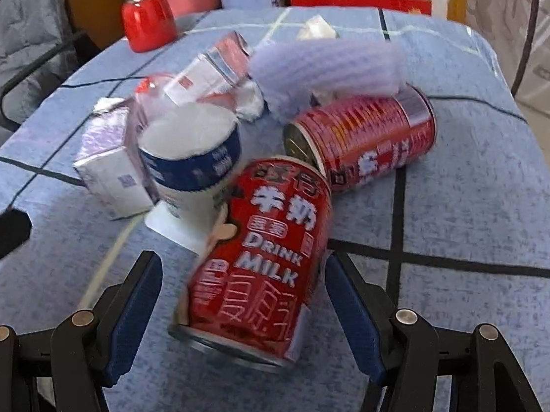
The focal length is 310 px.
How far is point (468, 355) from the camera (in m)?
0.055
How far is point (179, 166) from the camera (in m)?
0.132
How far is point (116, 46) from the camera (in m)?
0.491
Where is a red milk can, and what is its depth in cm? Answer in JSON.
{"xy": [269, 264], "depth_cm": 10.1}
